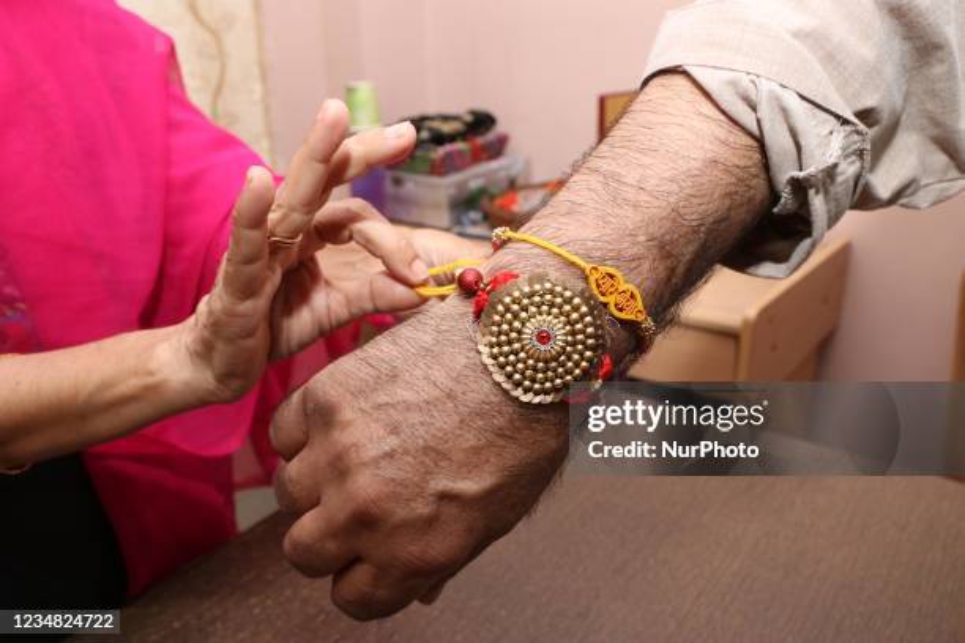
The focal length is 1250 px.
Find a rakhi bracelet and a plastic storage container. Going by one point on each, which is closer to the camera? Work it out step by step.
Rakhi bracelet: at (543, 323), depth ≈ 44.5 cm
Plastic storage container: at (451, 196), depth ≈ 140.4 cm
Depths: 44.5 < 140.4
Closer: rakhi bracelet
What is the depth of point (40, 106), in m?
0.642
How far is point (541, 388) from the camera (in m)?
0.447
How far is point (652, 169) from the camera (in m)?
0.477
